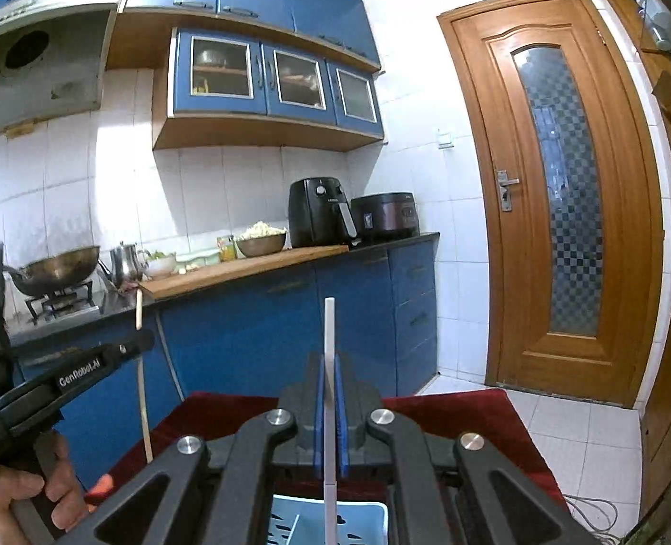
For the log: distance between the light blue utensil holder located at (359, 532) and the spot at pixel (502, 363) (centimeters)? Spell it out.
One hundred thirty-seven centimetres.

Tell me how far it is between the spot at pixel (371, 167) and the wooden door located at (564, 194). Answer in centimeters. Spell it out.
One hundred three centimetres.

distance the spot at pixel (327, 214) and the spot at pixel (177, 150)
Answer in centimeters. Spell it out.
Sixty-nine centimetres.

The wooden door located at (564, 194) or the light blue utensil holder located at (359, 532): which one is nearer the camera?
The light blue utensil holder.

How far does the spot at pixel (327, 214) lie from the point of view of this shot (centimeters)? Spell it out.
One hundred fourteen centimetres.

